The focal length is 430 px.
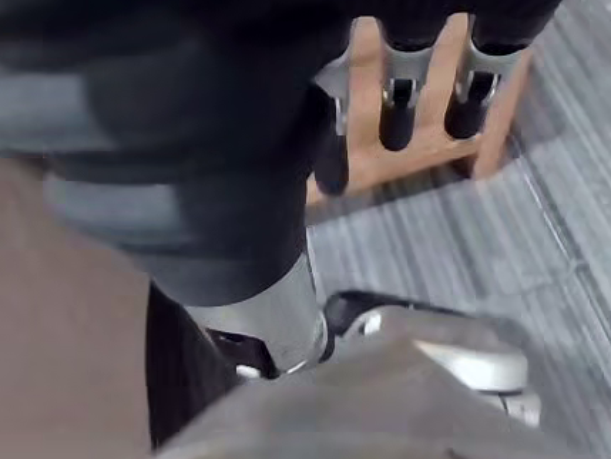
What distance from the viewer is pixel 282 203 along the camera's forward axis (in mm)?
74

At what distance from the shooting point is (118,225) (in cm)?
7.0

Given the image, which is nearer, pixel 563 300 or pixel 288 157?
pixel 288 157

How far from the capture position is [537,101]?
2.180 ft

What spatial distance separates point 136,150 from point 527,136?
724 millimetres

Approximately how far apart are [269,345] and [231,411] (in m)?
0.02

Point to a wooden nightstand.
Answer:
(419, 147)

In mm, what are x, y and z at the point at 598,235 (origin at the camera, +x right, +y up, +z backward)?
(419, -9, -575)

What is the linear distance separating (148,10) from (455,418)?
0.17 meters

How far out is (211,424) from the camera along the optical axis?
0.288ft

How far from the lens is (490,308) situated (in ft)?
1.96

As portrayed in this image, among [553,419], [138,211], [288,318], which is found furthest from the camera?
[553,419]

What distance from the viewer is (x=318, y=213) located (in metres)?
0.73

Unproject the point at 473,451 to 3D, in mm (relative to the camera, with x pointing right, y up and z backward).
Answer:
(50, -67, -122)

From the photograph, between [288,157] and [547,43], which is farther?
[547,43]

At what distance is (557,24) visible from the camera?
699 mm

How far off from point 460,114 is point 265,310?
0.11m

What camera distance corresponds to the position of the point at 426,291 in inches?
25.06
